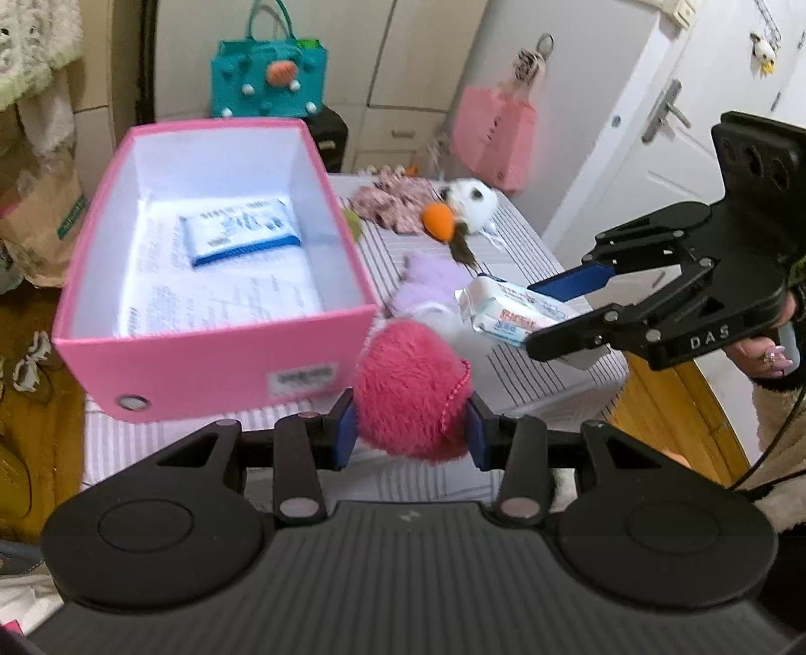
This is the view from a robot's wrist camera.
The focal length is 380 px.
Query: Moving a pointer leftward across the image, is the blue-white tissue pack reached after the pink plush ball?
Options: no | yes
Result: yes
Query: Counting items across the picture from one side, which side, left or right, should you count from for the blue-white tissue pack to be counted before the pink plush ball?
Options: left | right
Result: left
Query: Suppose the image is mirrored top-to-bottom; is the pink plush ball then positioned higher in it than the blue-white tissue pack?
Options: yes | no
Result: yes
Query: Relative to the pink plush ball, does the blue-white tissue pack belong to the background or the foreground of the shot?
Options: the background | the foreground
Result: the background
